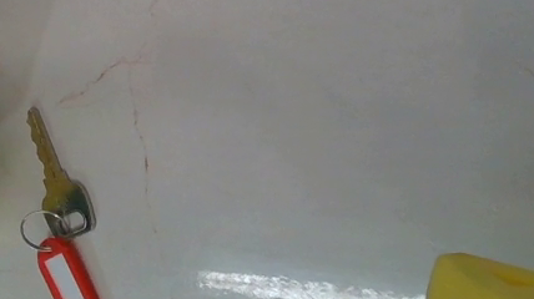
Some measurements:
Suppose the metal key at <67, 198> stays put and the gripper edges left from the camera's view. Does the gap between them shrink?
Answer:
Yes
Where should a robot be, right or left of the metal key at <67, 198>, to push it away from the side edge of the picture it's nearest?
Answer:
Left
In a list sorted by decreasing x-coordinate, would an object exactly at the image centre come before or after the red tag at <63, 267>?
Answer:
Before
